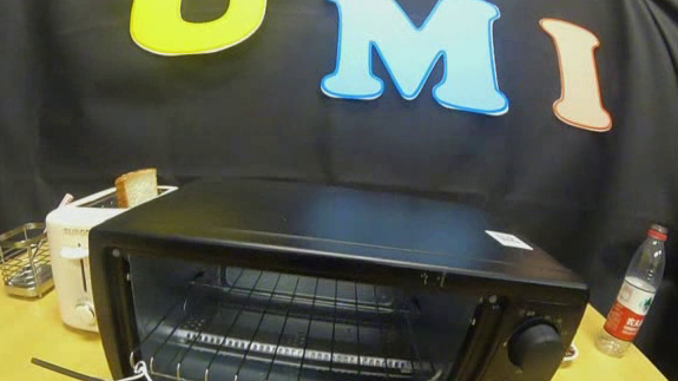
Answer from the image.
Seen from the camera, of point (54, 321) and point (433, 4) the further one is point (433, 4).
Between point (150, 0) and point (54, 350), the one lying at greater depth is point (150, 0).
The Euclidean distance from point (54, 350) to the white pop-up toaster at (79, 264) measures 11.7 cm.
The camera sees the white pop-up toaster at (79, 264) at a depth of 32.1 cm.
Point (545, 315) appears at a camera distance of 19.6 cm.
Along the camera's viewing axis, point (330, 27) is 64.4 cm out.
